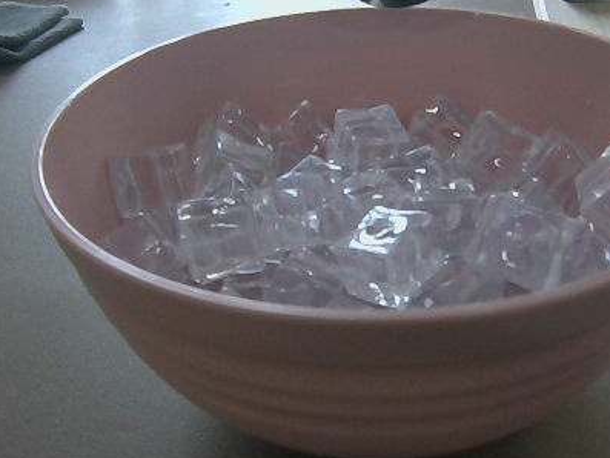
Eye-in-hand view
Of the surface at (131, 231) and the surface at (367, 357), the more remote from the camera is the surface at (131, 231).
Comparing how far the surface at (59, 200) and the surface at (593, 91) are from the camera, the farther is the surface at (593, 91).
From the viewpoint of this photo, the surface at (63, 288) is 310 millimetres away.
